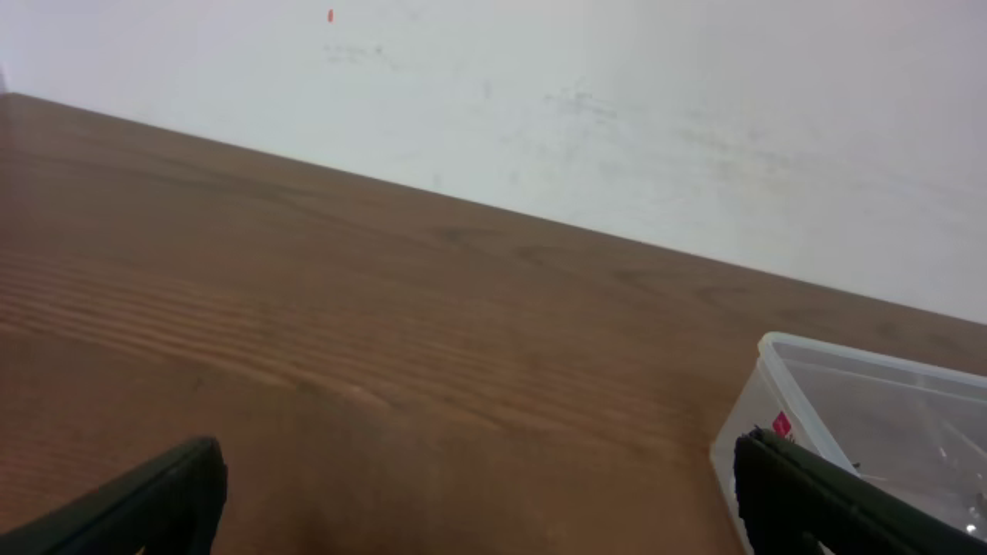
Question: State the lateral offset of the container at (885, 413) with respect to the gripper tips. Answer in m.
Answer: right 0.268

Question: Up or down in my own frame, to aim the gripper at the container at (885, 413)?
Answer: down

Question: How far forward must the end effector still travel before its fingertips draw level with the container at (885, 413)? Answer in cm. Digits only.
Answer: 19.5

